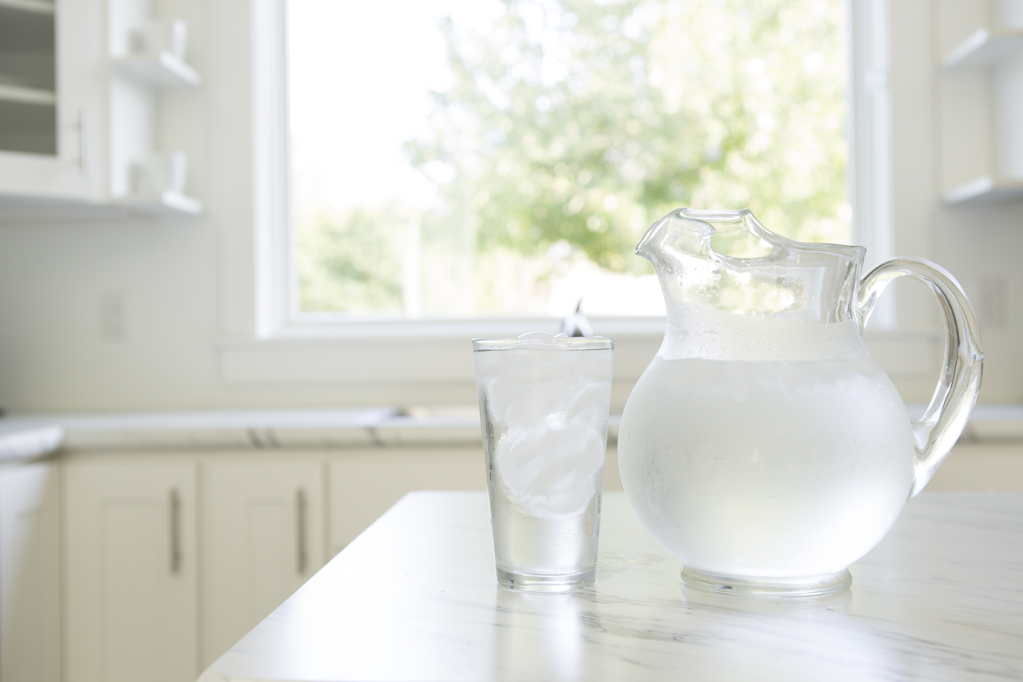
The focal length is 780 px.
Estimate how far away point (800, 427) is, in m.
0.42
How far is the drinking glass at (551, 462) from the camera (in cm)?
42.2
